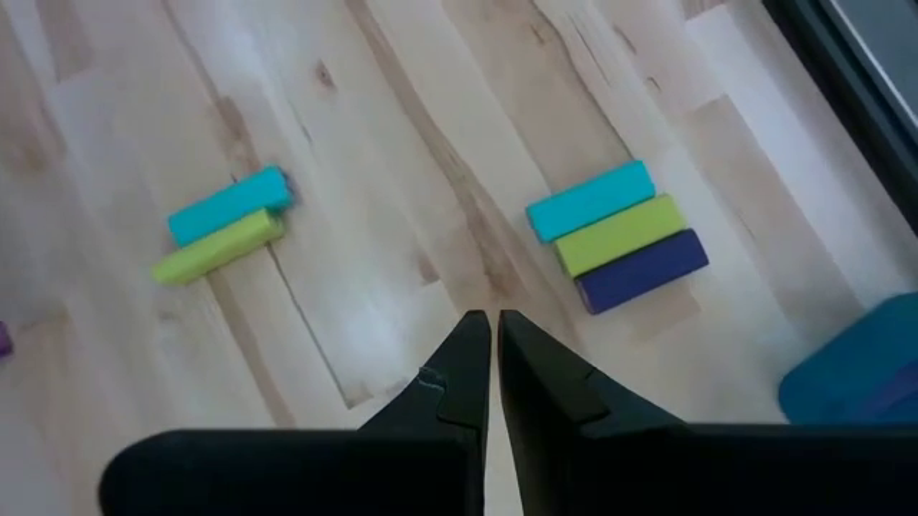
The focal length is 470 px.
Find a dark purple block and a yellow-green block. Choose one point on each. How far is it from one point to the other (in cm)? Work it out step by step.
Dark purple block: pixel (641, 271), depth ≈ 27.6 cm
Yellow-green block: pixel (651, 221), depth ≈ 27.8 cm
Difference across the image ≈ 3.1 cm
Depth difference = 27.8 - 27.6 = 0.2 cm
Total distance = √(difference across the image² + depth difference²) = √(3.1² + 0.2²) = 3.1 cm
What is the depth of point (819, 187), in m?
0.291
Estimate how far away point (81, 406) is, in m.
0.290
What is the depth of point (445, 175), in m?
0.299
